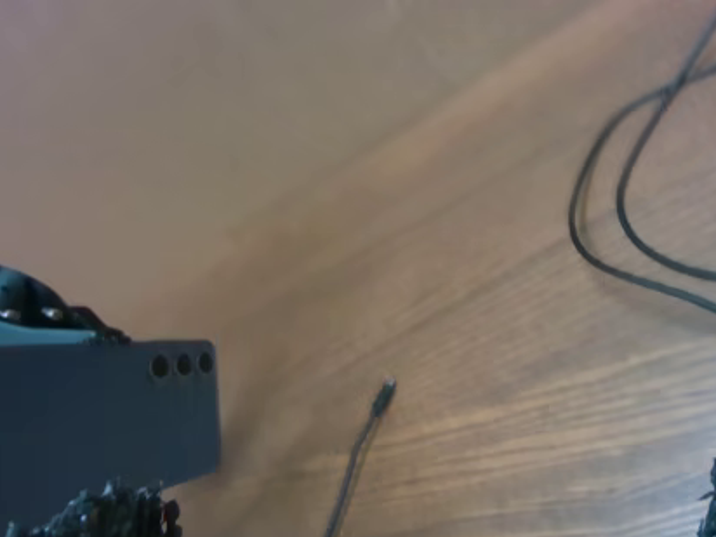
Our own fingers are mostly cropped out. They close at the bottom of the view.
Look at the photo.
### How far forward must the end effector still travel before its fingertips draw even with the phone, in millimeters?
That'd be 117 millimetres.

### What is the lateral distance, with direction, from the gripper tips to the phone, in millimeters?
Close to 168 millimetres left.

